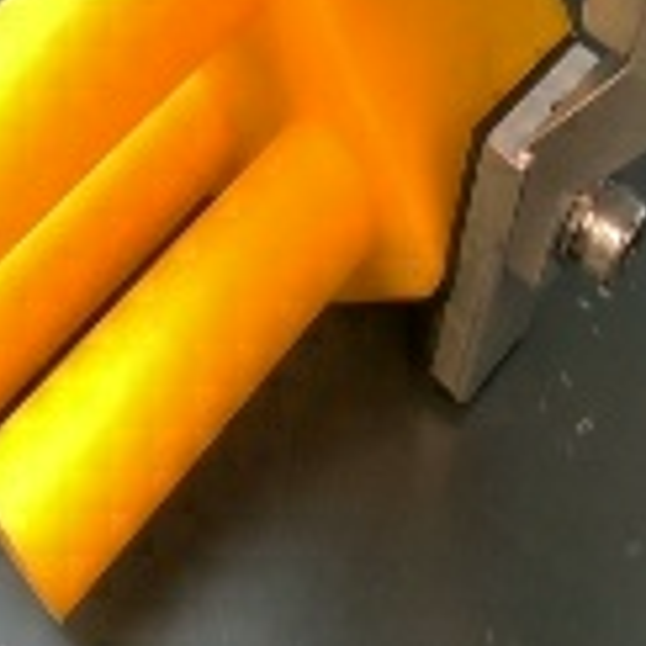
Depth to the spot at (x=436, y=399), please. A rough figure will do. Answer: 0.14 metres
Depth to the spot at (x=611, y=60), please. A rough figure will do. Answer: 0.11 metres
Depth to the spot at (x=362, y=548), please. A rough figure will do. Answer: 0.12 metres
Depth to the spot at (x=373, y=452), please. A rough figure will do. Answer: 0.13 metres
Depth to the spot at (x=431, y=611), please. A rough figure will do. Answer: 0.12 metres
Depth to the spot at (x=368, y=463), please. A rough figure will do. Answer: 0.13 metres
